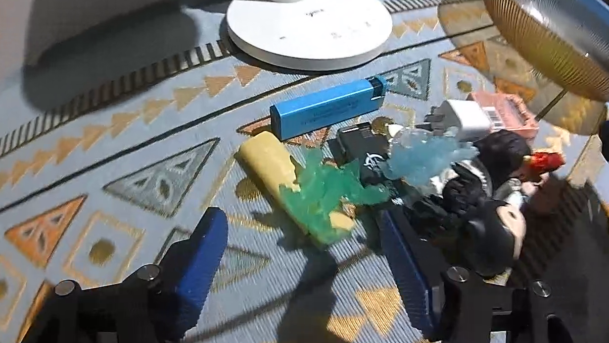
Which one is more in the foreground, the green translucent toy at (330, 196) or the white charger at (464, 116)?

green translucent toy

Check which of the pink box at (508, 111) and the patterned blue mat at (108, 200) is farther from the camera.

pink box

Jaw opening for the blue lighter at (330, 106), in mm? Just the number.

24

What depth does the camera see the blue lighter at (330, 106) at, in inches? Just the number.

7.3

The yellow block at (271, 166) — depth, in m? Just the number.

0.167

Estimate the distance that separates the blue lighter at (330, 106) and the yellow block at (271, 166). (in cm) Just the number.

5.3

